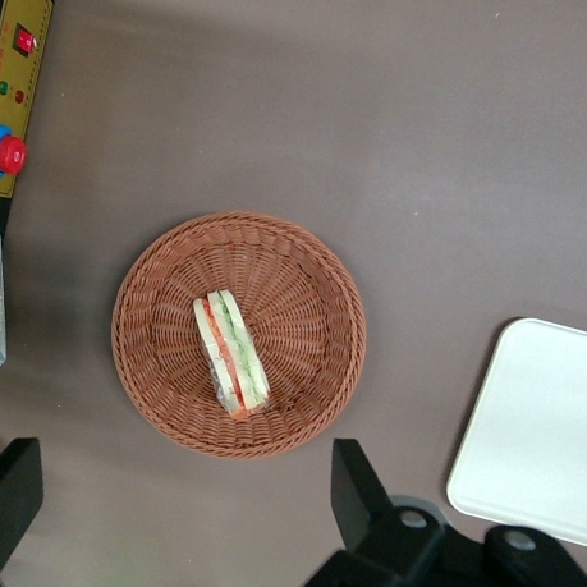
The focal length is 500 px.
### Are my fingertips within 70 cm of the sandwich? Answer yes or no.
yes

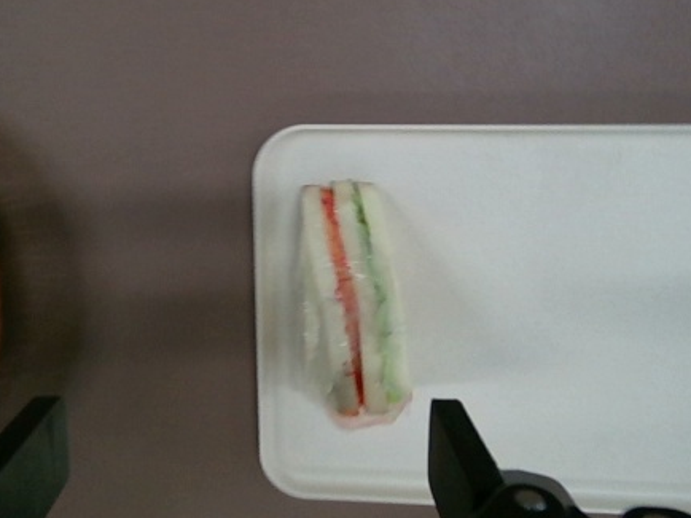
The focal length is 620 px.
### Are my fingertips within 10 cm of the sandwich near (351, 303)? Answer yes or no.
no

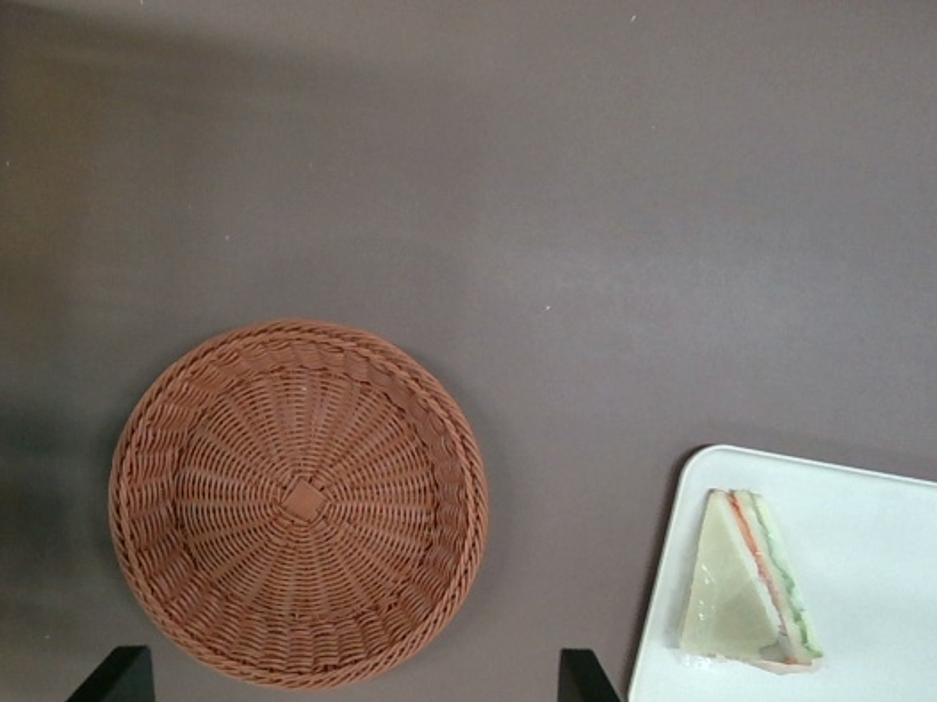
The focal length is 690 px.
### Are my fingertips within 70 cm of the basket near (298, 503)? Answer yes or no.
yes

